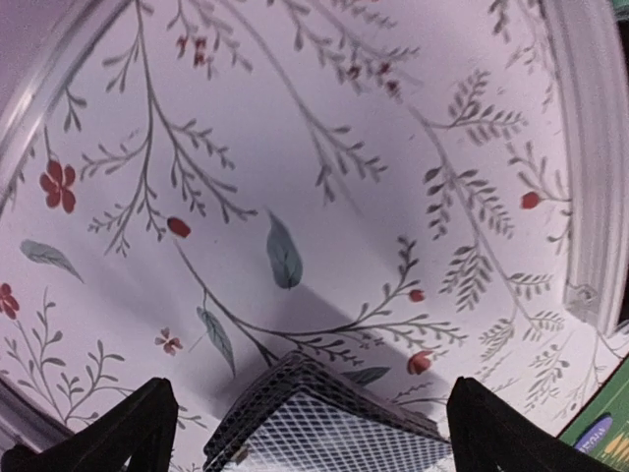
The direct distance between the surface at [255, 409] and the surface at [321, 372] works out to 2.6 cm.
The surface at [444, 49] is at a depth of 9.6 cm.
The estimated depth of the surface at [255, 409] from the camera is 10.1 cm.
